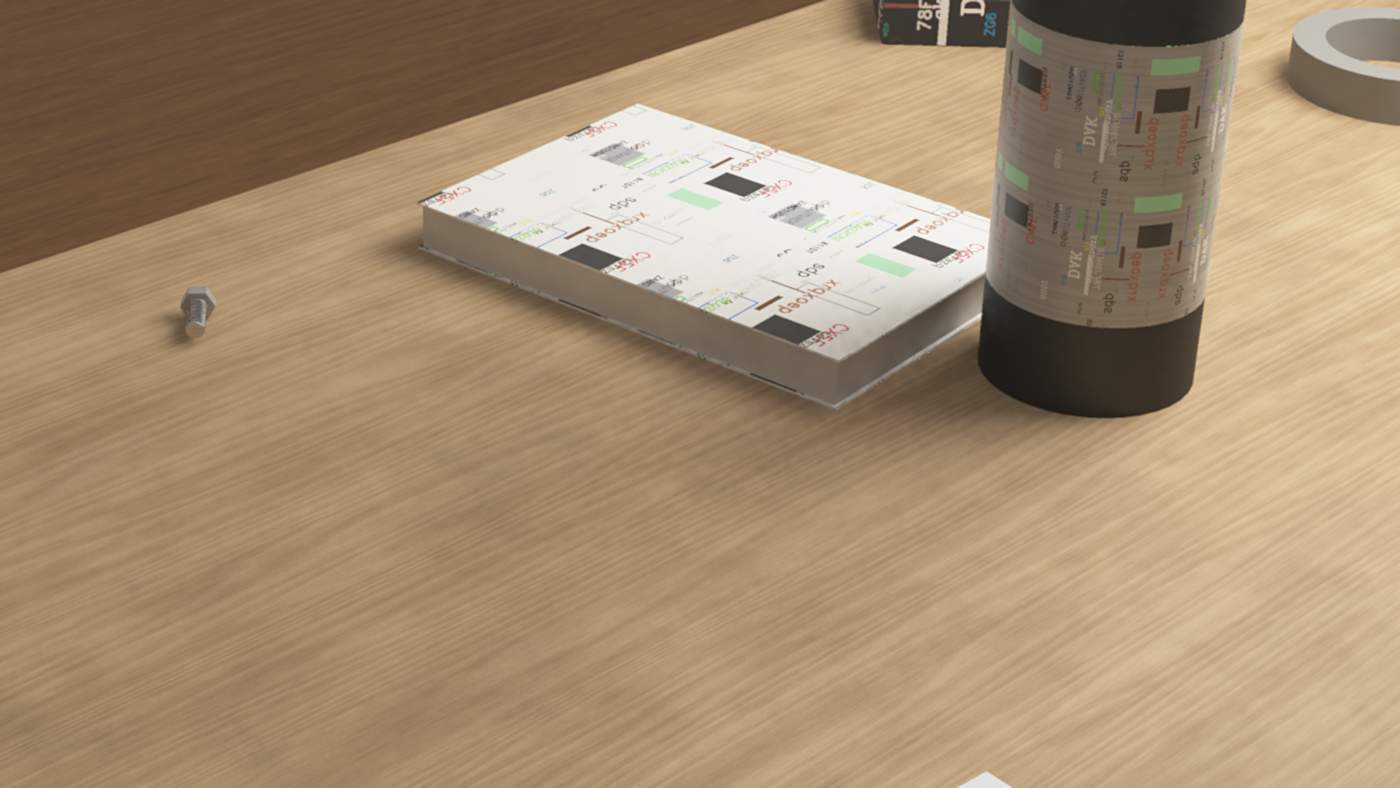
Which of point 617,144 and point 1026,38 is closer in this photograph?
point 1026,38

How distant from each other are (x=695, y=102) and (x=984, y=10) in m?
0.178

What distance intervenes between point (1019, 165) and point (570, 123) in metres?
0.335

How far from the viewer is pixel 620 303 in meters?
1.071

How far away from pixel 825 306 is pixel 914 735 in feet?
0.865

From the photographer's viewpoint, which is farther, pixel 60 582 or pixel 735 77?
pixel 735 77

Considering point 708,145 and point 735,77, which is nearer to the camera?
point 708,145

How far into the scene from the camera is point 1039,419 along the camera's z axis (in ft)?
3.330

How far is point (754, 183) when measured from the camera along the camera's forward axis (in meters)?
1.153

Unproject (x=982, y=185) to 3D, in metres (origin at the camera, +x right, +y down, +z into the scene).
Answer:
(0.133, -0.098, 1.215)

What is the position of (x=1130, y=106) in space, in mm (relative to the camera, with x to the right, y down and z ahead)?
(159, -106, 955)

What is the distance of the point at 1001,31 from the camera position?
1371 mm

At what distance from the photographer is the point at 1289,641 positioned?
2.893ft

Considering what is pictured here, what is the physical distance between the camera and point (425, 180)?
1.199 meters

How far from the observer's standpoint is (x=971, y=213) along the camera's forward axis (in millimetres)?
1132

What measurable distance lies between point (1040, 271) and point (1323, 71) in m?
0.379

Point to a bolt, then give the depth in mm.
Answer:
(197, 309), 1053 mm

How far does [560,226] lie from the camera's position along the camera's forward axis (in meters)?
1.106
